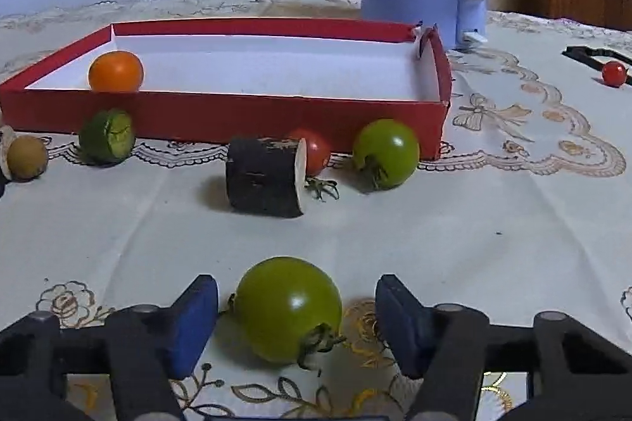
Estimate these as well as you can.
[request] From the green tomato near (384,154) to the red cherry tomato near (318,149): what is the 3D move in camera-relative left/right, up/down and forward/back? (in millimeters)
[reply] left by 32 millimetres; up by 3 millimetres; forward by 12 millimetres
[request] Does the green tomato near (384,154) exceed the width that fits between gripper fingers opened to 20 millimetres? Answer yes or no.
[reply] yes
